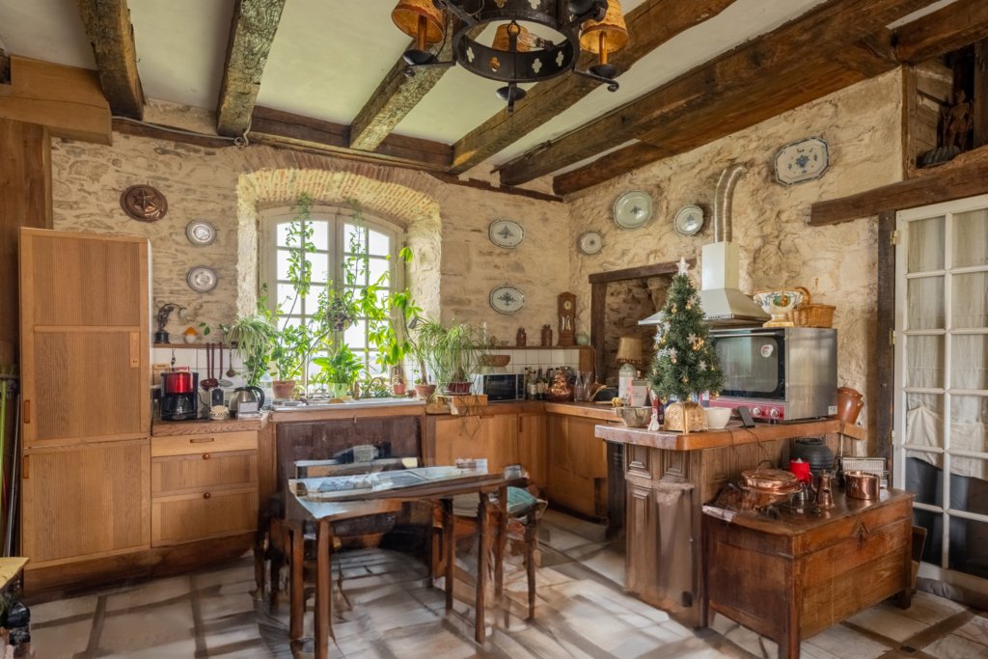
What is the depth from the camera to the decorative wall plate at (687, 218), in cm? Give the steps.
Opposite edges: (689, 204), (689, 236)
Real span across the line of sight ≈ 27.3 cm
Apparent span = 236 − 204 = 32 px
Focal length ≈ 560 px
Depth = focal length × real span ÷ apparent span = 560 × 27.3 ÷ 32 = 477.8 cm
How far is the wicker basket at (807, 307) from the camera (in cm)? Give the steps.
Opposite edges: (792, 310), (835, 310)
Real span across the line of sight ≈ 28.0 cm
Apparent span = 835 − 792 = 43 px
Depth = focal length × real span ÷ apparent span = 560 × 28.0 ÷ 43 = 364.7 cm
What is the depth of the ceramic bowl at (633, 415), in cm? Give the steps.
Opposite edges: (615, 411), (652, 412)
Real span across the line of sight ≈ 20.7 cm
Apparent span = √((652 − 615)² + (412 − 411)²) = 37 px
Depth = focal length × real span ÷ apparent span = 560 × 20.7 ÷ 37 = 313.3 cm
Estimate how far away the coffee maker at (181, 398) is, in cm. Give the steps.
Opposite edges: (178, 369), (178, 421)
Real span across the line of sight ≈ 34.1 cm
Apparent span = 421 − 369 = 52 px
Depth = focal length × real span ÷ apparent span = 560 × 34.1 ÷ 52 = 367.2 cm
